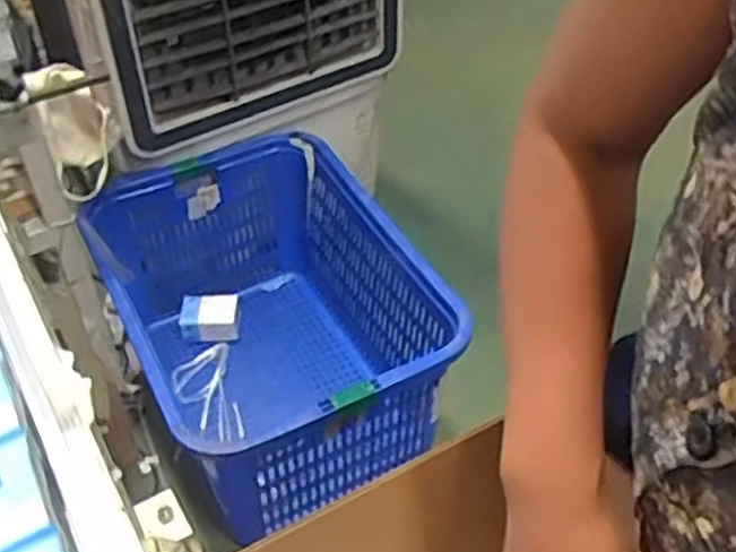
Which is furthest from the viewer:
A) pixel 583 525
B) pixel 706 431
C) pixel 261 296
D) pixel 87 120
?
pixel 261 296

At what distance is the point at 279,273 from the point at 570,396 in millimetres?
1548

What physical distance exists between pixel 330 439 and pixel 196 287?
2.121 ft

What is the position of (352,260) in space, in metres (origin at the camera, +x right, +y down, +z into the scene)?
(-0.035, -0.033, 1.738)

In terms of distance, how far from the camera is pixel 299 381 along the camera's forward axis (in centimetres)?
169.9

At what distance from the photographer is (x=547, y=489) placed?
41.0 centimetres

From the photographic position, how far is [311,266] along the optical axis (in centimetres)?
194.0

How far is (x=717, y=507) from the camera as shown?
28.9 centimetres

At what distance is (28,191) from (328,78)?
0.73m

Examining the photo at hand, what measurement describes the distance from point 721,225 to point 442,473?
294mm

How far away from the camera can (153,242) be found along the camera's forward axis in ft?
5.56

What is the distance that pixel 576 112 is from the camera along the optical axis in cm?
40.4

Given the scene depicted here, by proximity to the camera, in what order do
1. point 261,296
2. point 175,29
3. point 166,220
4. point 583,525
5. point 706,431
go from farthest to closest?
1. point 261,296
2. point 166,220
3. point 175,29
4. point 583,525
5. point 706,431

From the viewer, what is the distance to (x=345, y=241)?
5.765ft

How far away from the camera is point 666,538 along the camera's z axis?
31.7 cm

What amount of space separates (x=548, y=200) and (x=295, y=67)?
4.546 ft

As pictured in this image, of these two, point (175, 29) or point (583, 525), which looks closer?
point (583, 525)

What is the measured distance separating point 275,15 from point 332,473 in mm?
922

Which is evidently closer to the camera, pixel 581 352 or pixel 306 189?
pixel 581 352

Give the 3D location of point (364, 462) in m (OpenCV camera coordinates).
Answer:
(-0.006, 0.325, 1.400)

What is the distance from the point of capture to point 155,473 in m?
1.57

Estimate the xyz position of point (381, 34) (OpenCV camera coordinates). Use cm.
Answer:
(3.1, -55.1, 182.8)
